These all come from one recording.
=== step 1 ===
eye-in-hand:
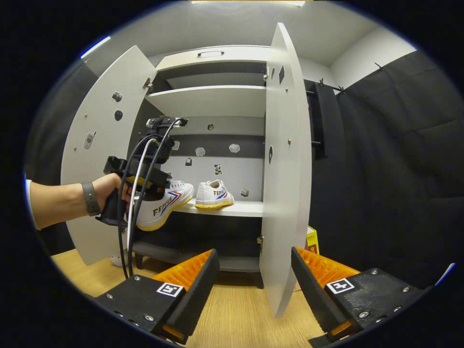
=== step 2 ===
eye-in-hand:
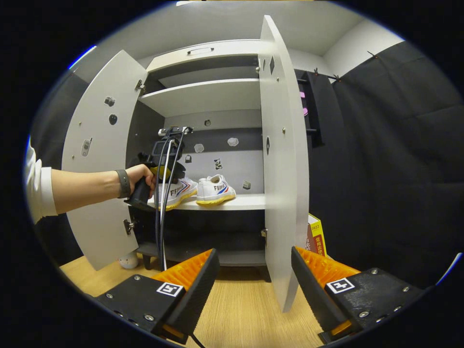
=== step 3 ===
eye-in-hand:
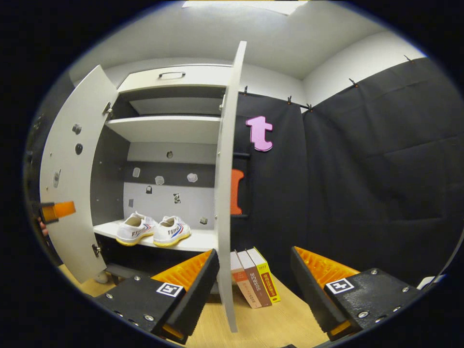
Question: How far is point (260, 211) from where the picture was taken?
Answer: Approx. 88.4 centimeters

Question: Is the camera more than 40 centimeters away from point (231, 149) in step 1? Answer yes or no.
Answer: Yes

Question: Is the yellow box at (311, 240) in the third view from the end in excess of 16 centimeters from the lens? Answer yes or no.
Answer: Yes

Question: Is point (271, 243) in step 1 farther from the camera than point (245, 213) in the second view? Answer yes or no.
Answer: No

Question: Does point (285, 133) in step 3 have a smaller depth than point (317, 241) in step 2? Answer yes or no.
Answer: No

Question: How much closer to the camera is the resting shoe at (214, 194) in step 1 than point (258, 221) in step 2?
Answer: 23.6 centimeters

